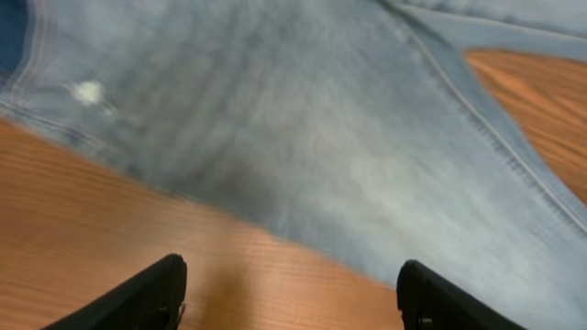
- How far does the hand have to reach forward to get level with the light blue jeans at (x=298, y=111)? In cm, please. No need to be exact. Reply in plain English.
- Ignoring sideways offset, the light blue jeans at (x=298, y=111) are ahead of the fingertips along the gripper's axis by 18cm.
